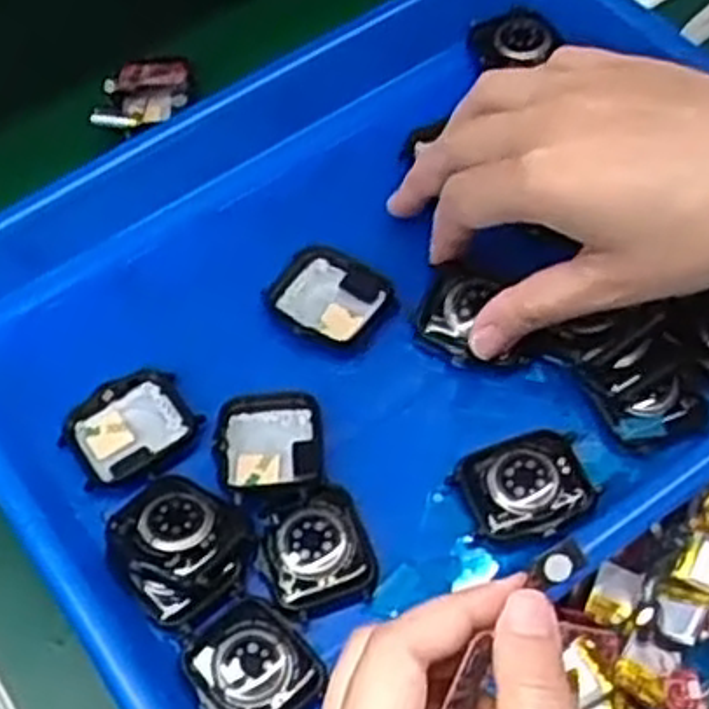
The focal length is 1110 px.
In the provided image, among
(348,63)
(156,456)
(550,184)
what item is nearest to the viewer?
(550,184)

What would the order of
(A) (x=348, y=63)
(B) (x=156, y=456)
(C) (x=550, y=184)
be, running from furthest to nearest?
(A) (x=348, y=63) > (B) (x=156, y=456) > (C) (x=550, y=184)

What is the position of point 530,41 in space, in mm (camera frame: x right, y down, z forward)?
(74, -132, 478)

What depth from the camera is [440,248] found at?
41.1cm

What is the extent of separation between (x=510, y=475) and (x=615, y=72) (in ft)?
0.453

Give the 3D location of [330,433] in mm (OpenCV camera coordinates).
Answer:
(-9, 29, 400)

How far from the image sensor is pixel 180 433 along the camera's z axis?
0.398 metres

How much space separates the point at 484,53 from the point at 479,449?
0.609 feet

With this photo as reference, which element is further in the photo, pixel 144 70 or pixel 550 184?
pixel 144 70

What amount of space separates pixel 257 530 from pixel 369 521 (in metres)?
0.039

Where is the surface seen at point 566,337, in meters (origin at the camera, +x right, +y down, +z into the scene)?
(0.075, -0.006, 0.394)

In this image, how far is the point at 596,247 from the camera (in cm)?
36.4

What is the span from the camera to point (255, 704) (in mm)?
346

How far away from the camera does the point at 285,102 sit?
1.535 feet

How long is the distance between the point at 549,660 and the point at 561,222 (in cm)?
15.2

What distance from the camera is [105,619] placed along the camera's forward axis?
13.95 inches

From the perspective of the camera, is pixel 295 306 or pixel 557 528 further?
pixel 295 306

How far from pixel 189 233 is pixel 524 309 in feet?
0.497

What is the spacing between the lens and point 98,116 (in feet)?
1.618

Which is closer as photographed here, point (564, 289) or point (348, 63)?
point (564, 289)

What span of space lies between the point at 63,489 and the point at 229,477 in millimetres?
60

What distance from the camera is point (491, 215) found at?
1.240 feet

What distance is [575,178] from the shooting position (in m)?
0.356
